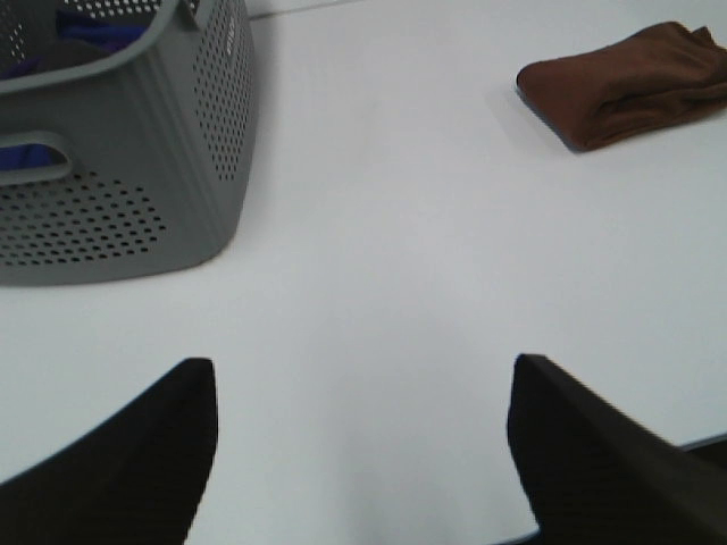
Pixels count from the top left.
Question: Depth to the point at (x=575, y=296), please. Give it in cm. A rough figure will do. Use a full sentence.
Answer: The estimated depth of the point at (x=575, y=296) from the camera is 41 centimeters.

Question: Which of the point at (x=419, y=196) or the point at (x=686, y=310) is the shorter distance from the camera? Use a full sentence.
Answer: Of the point at (x=419, y=196) and the point at (x=686, y=310), nearest the camera position is the point at (x=686, y=310).

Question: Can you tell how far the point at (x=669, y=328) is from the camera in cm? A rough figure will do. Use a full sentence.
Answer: From the lens, the point at (x=669, y=328) is about 39 centimeters away.

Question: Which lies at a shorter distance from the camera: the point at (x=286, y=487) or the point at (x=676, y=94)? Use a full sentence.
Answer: Of the point at (x=676, y=94) and the point at (x=286, y=487), the one nearer the lens is the point at (x=286, y=487).

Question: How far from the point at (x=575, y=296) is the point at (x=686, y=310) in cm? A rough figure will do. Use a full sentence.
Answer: The direct distance between the point at (x=686, y=310) and the point at (x=575, y=296) works out to 7 centimeters.

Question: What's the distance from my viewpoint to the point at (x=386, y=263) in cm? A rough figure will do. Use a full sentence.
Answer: The range from the camera to the point at (x=386, y=263) is 44 centimeters.

